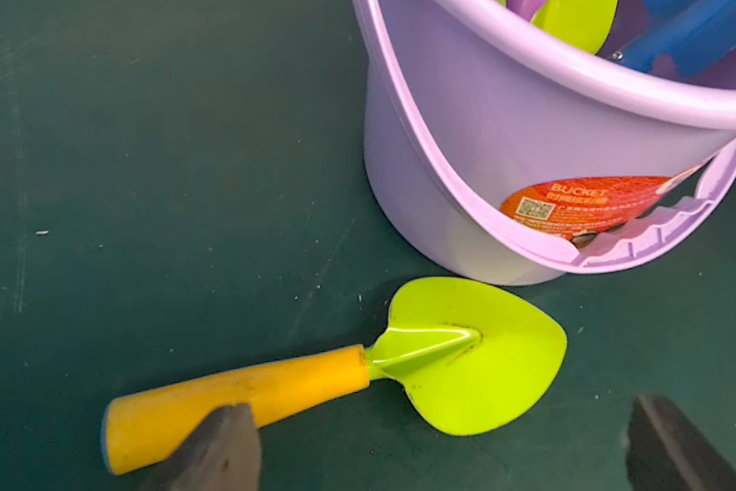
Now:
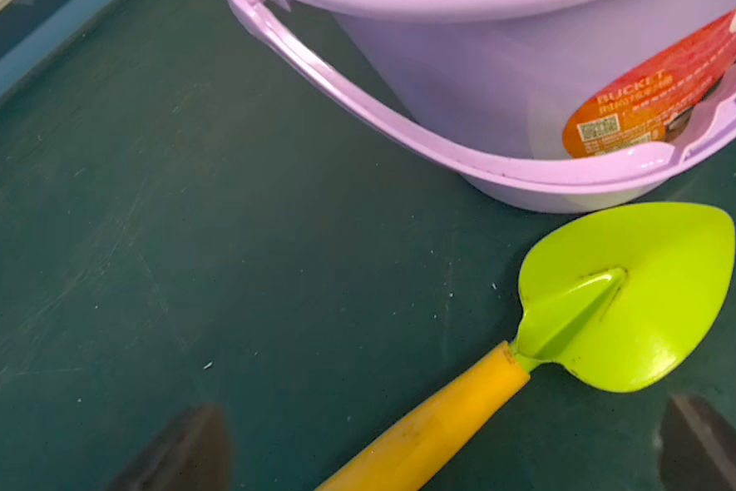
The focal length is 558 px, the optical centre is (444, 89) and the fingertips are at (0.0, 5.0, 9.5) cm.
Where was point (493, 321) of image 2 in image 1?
[349, 326]
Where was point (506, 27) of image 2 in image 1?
[512, 75]
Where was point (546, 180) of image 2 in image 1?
[491, 224]
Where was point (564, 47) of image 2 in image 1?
[544, 121]
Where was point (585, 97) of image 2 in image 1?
[546, 178]
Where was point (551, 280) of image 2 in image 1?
[418, 314]
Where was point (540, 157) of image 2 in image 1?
[489, 204]
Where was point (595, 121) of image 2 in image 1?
[537, 202]
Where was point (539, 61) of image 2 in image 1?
[519, 120]
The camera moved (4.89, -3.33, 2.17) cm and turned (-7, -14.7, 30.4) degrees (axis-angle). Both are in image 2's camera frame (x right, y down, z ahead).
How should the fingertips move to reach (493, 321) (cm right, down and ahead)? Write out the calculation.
Same point in image 1: (349, 326)
Lens distortion: small, but non-square pixels can throw off triangulation
Estimated depth ~ 25.3 cm
Right of the camera ~ 2.3 cm
Down from the camera ~ 9.8 cm
Offset = (right, down, depth) - fingertips = (2.3, 9.8, 25.3) - (0.0, 5.0, 9.5) = (2.3, 4.8, 15.8) cm
Between the fingers? no
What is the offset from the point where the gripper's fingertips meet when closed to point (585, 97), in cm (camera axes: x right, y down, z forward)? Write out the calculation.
Same point in image 1: (546, 178)
Lens distortion: small
Corrected for the turn = (546, 178) rotated by (7, 14.7, -30.4) degrees = (714, 8)
Parallax in x = 714 - 585 = 129 px
Pixels from centre = 714 - 444 = 270 px
Depth = (focal length * move right - pixels from centre * move ahead) / parallax = (558 * 4.89 - 270 * 2.17) / 129 = (2728.62 - 585.9) / 129 = 2142.72 / 129 = 16.6 cm
Right of the camera = (x - centre x) * depth / focal length = (585 - 444) * 16.6 / 558 = 4.2 cm
Down from the camera = (y - centre y) * depth / focal length = (97 - 89) * 16.6 / 558 = 0.2 cm
Offset = (right, down, depth) - fingertips = (4.2, 0.2, 16.6) - (0.0, 5.0, 9.5) = (4.2, -4.8, 7.1) cm
Between the fingers? no
